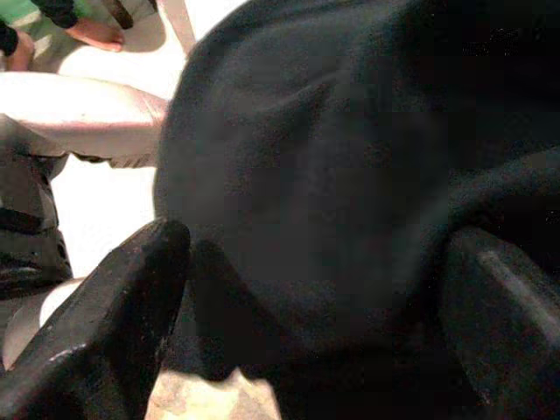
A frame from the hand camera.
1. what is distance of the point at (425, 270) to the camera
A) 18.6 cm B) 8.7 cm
B
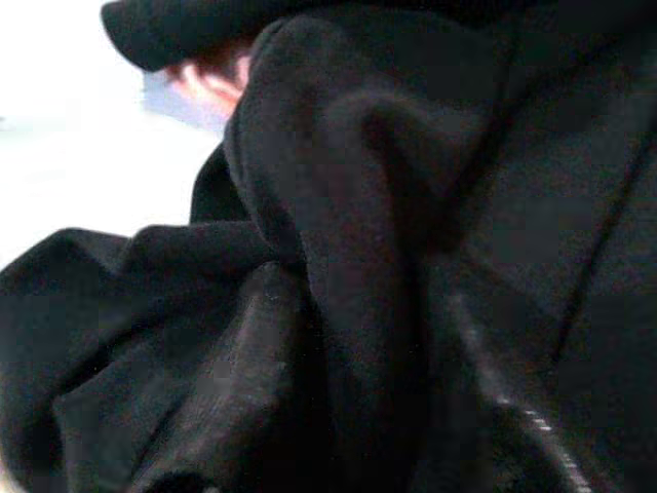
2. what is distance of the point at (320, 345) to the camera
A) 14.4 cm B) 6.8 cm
B
